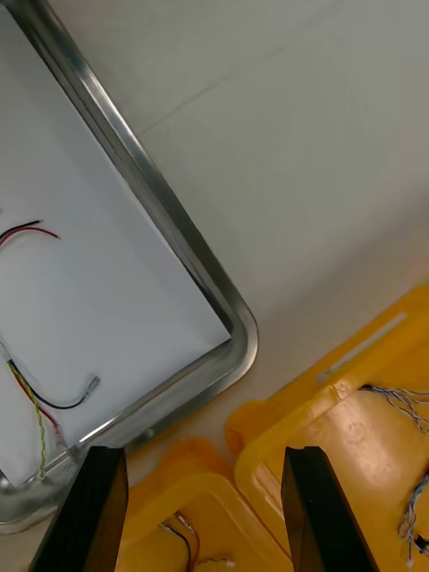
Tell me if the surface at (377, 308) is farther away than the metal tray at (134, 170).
yep
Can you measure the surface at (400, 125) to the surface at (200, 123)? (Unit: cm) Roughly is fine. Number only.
18
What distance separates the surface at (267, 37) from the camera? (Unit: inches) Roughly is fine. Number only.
11
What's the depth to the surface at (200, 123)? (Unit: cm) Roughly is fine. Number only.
28
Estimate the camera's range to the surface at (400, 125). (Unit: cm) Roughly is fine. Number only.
31
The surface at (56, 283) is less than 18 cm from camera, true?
nope
